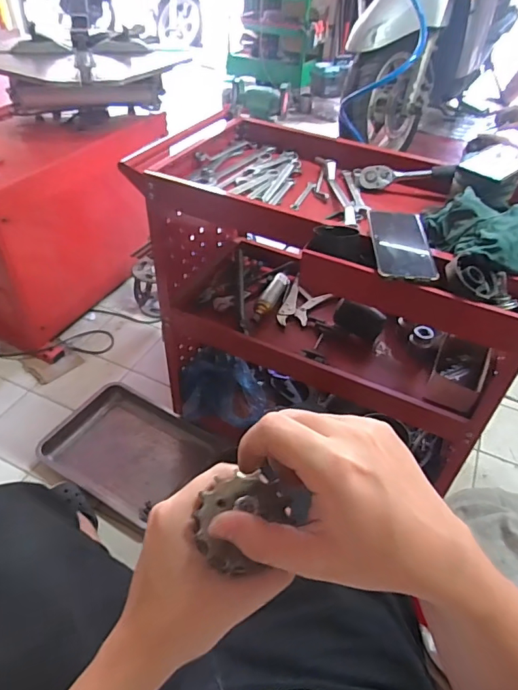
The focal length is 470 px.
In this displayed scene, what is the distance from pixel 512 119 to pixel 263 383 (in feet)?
3.541

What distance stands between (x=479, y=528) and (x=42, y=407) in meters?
1.115

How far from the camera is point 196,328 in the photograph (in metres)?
0.986

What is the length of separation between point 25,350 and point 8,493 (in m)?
0.970

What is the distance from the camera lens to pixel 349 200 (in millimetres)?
851

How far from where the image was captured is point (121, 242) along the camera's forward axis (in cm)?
154.5

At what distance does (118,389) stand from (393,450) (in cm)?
115.3

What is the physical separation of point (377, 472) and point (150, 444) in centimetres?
102.9

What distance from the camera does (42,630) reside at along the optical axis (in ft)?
1.468

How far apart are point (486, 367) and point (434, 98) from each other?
106.1 centimetres

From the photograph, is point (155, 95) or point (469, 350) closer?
point (469, 350)

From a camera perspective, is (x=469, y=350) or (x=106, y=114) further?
(x=106, y=114)

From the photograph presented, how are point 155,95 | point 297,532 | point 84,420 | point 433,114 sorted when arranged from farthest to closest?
point 433,114, point 155,95, point 84,420, point 297,532

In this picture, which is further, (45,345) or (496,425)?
(45,345)

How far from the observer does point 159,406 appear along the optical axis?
1.259 meters

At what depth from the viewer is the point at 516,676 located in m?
0.279

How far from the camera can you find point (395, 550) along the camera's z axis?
0.748ft

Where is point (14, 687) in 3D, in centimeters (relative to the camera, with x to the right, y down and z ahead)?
(-21.7, 30.4, 41.7)

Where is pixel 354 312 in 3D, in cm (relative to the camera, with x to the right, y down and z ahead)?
(19.8, -6.7, 98.0)

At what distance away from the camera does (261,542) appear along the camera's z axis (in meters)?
0.239

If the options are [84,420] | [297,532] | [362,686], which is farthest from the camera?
[84,420]

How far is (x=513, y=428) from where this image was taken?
1.250 m

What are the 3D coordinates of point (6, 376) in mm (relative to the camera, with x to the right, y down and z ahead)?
(-712, 88, 1329)
